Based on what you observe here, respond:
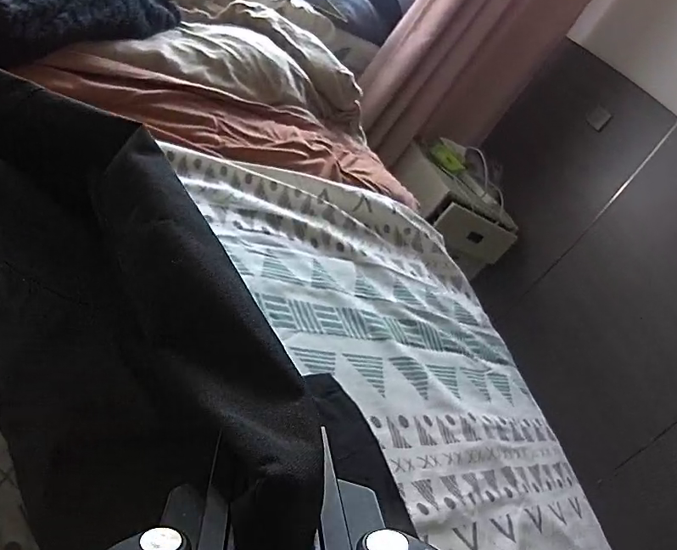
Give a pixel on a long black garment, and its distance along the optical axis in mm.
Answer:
(63, 243), 136 mm

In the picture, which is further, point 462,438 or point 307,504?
point 462,438

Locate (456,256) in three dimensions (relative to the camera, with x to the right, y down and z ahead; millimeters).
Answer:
(416, -65, 1797)

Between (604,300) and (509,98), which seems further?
(509,98)

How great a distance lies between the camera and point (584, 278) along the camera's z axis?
1657 mm

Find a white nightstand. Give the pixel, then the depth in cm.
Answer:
(470,217), 170.0 cm

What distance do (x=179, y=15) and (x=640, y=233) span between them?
150.0 cm

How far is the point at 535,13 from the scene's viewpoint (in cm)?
163.5

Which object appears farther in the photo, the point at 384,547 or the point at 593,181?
the point at 593,181

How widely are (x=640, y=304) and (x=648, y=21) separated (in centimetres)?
110.2

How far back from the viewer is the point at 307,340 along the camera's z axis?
25.09 inches

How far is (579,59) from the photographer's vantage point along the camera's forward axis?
181.0 centimetres

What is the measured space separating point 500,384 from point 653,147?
1.230 meters

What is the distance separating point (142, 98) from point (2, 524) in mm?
702

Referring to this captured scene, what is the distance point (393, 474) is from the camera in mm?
550

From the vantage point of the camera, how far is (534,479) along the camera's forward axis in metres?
0.714

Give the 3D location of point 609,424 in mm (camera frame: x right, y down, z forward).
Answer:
(881, 457, 1462)

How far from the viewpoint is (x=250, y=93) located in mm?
997

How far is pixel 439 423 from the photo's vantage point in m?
0.666
